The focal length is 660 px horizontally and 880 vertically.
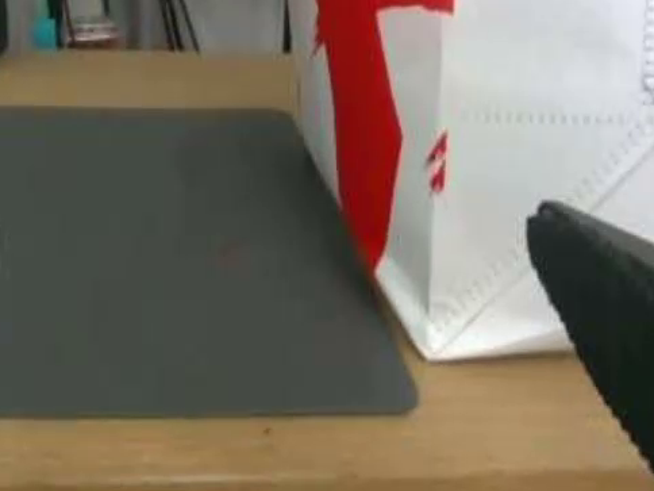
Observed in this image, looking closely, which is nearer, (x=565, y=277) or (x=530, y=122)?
(x=565, y=277)

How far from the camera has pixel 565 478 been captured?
0.959ft

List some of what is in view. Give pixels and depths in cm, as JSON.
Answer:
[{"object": "bag", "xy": [587, 12], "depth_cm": 30.2}]

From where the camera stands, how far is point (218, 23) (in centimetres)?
292.5

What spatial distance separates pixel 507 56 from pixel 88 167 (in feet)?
1.10

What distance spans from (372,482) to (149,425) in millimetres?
92

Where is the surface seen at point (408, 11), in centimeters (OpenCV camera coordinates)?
(3.6, -8.0, 30.7)

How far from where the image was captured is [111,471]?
25.5 cm

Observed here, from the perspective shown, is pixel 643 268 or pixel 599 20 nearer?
pixel 643 268

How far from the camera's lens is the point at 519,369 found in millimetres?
344

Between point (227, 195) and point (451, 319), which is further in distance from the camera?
point (227, 195)

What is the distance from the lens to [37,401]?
0.915 feet

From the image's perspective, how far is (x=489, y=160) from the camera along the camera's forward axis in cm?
31.5

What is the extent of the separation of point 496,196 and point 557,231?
0.661 feet

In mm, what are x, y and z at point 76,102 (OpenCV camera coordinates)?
(-255, -108, 641)

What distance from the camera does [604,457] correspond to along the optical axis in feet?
0.99

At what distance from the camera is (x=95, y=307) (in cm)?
34.2
